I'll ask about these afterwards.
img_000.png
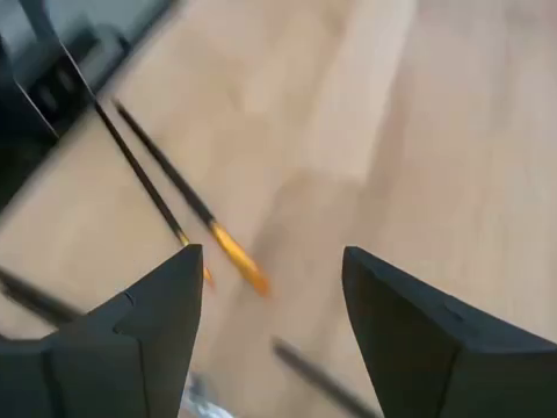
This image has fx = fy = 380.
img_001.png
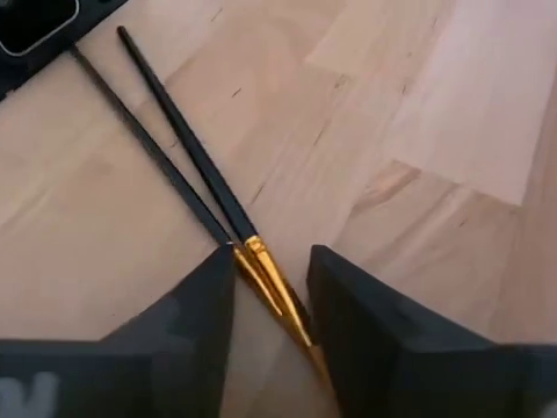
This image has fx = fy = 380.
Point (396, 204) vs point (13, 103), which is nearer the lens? point (396, 204)
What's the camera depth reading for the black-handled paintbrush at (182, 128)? around 0.127 meters
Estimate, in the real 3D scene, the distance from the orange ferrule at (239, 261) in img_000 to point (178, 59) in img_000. around 0.182 meters
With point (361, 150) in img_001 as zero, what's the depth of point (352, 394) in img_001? around -0.048 meters
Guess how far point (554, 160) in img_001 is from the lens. around 0.126 meters
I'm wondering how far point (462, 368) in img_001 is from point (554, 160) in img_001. around 0.106 meters
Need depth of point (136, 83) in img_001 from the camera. around 0.142 meters
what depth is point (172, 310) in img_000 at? around 0.072 meters
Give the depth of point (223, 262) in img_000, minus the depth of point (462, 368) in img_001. 0.150 meters
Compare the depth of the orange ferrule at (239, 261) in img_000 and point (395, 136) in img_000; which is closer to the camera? the orange ferrule at (239, 261) in img_000
